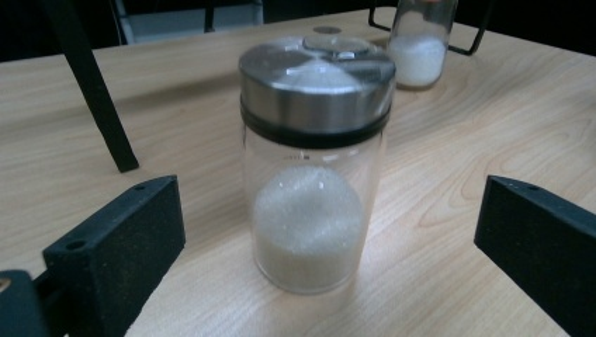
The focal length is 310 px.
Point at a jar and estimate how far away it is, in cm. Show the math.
Location: (423, 23)
Edges: (391, 35), (446, 47)
Size in pixels = √((446 − 391)² + (47 − 35)²) = 56 px
Real size ≈ 4.3 cm
Distance from the camera = focal length × real size / size in pixels = 310 × 4.3 / 56 = 23.8 cm
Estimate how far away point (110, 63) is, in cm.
27.5
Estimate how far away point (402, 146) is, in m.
0.184
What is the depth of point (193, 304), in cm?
10.2
